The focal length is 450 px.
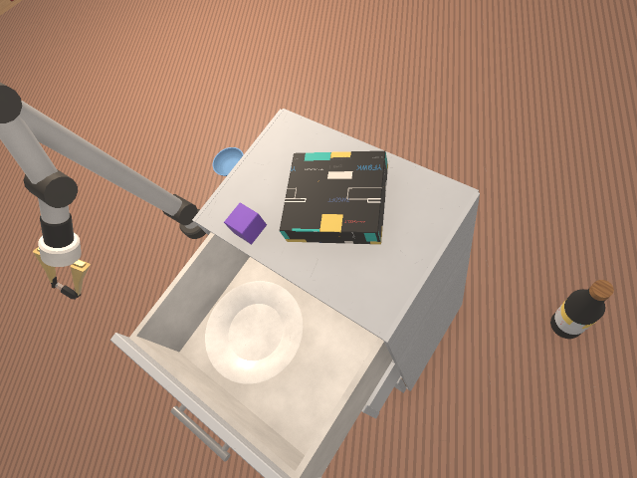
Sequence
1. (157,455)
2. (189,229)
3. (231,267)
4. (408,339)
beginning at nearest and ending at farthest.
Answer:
1. (408,339)
2. (231,267)
3. (157,455)
4. (189,229)

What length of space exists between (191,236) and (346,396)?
796 mm

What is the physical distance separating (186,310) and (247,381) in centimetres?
14.6

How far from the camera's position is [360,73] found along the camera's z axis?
4.376 ft

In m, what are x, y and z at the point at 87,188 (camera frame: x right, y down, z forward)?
(-0.724, -0.157, 1.404)

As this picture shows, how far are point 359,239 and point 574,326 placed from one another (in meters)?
0.525

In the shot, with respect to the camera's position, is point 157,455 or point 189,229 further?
point 189,229

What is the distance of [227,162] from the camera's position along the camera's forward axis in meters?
1.306

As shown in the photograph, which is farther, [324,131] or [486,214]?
[486,214]

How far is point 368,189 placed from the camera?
55.8 centimetres

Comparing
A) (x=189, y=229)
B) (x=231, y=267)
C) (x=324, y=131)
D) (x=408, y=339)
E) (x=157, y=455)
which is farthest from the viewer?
(x=189, y=229)

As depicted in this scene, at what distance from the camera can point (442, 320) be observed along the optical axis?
0.827 metres

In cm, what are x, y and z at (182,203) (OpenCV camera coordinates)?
(-34.1, -8.9, 112.5)

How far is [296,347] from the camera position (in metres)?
0.679

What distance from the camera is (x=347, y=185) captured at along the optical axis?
1.861 ft

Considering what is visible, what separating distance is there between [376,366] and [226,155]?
2.955 feet

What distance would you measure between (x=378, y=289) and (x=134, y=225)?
0.974 m

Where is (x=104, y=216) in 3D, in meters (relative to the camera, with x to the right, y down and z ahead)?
(-0.640, -0.067, 1.339)

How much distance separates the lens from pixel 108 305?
47.35 inches

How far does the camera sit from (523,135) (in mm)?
1120

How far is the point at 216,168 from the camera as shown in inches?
50.64

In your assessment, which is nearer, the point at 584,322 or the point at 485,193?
the point at 584,322

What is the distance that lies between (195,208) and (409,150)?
577 mm
